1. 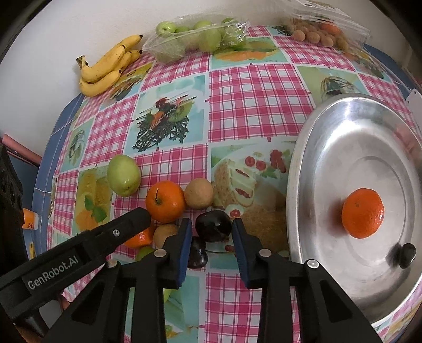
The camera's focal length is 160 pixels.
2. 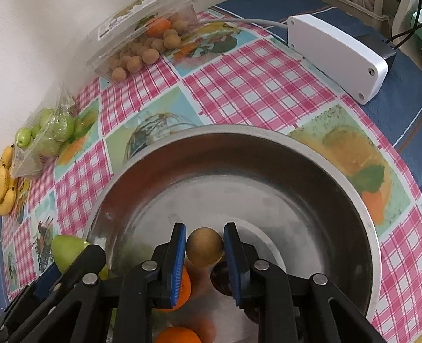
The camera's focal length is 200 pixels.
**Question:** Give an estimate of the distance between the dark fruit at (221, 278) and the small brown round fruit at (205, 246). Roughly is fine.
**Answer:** 25 mm

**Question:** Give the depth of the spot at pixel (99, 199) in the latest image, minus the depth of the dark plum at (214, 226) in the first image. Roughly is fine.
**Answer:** 37 mm

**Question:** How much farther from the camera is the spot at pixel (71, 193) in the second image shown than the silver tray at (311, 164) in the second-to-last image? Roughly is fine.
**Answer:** 101 mm

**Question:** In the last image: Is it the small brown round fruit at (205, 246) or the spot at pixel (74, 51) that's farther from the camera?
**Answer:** The spot at pixel (74, 51)

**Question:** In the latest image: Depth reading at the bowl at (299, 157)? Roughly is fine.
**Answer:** 117 mm

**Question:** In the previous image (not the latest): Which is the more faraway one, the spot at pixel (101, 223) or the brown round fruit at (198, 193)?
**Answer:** The spot at pixel (101, 223)

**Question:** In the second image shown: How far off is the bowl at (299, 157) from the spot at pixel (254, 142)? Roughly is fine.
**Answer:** 33 mm

